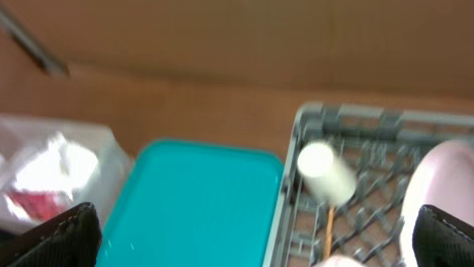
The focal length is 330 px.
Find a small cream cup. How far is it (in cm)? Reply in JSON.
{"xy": [324, 172], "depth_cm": 47.2}
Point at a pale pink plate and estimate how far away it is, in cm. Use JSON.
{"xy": [456, 194], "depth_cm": 40.8}
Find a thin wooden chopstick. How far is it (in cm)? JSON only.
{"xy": [328, 230], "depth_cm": 50.0}
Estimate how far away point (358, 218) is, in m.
0.52
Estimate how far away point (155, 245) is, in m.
0.56
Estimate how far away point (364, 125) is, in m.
0.55
